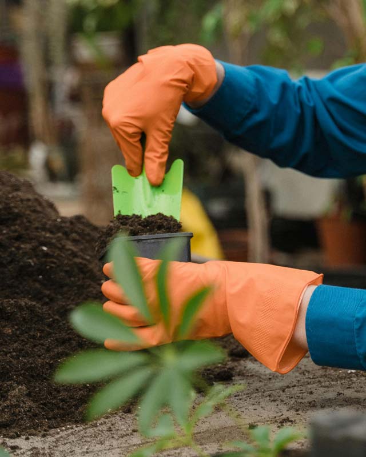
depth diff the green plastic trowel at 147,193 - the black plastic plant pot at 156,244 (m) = 0.154
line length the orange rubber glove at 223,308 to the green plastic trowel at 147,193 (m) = 0.228
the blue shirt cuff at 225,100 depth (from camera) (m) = 1.225
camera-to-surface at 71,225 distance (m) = 1.251
